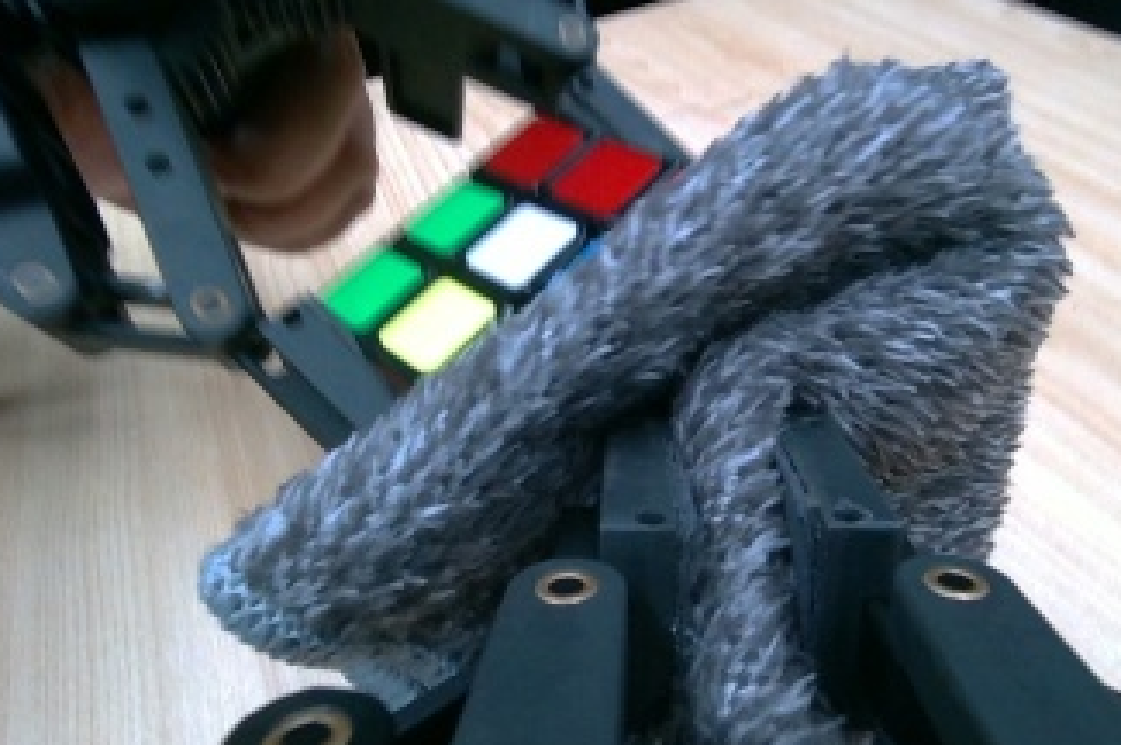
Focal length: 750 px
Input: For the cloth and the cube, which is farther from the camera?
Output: cube
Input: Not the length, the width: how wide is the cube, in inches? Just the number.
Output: 0.6
